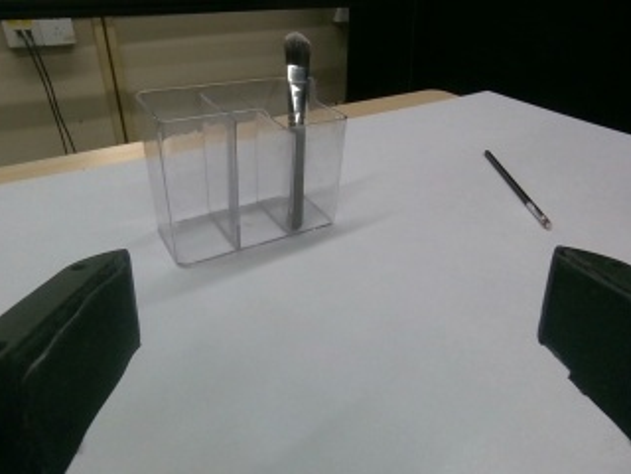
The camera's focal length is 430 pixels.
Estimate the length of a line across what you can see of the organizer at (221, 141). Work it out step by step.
Actual span ≈ 11.2 cm
Edge pixels: (237, 83), (262, 241)
Span in the image = √((262 - 237)² + (241 - 83)²) = 160 px
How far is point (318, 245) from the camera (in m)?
0.313
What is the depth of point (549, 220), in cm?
35.7
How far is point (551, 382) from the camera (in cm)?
22.1
